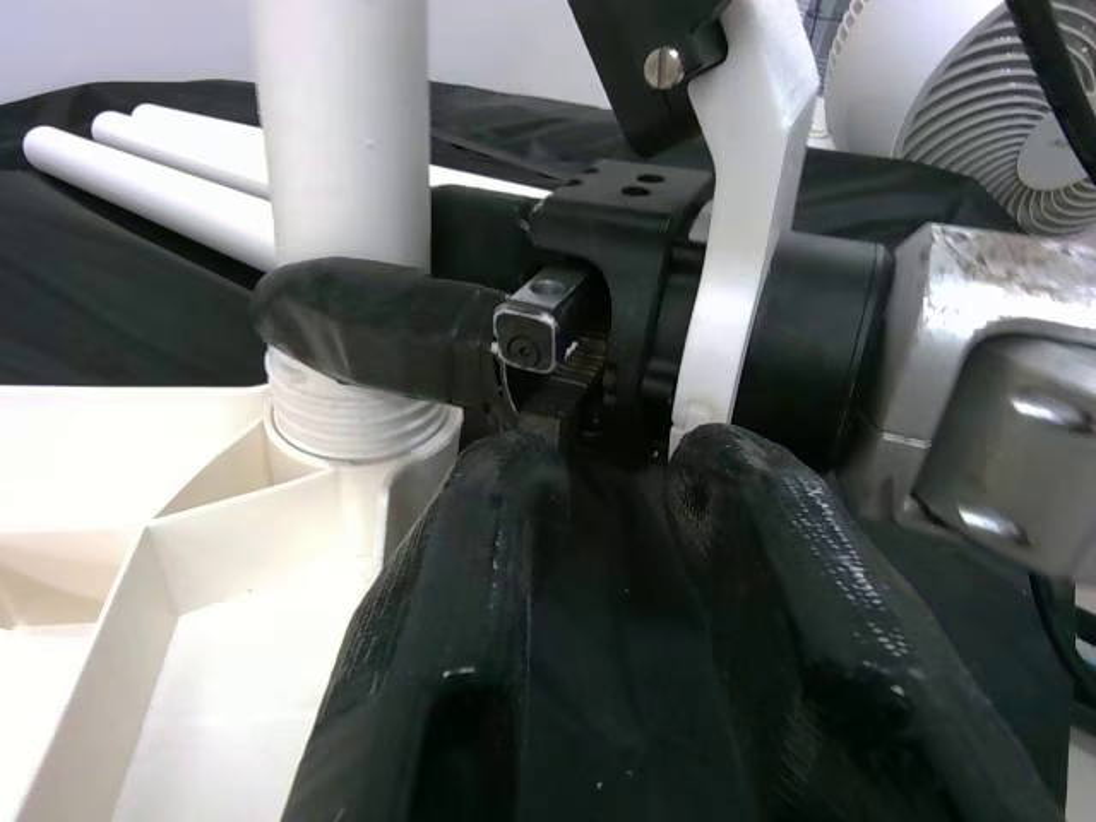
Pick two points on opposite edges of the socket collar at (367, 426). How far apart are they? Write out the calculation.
True size ≈ 3.9 cm
Opposite edges: (271, 394), (422, 445)
Size in the image = sqrt((422 - 271)^2 + (445 - 394)^2) = 159 px
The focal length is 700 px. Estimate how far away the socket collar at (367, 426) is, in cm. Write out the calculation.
Depth = focal length * true size / size in the image = 700 * 3.9 / 159 = 17.2 cm
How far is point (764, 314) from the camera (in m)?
0.122
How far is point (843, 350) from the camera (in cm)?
11.8
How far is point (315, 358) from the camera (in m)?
0.153
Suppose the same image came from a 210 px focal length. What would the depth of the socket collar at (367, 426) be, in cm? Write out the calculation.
Depth = focal length * true size / size in the image = 210 * 3.9 / 159 = 5.2 cm
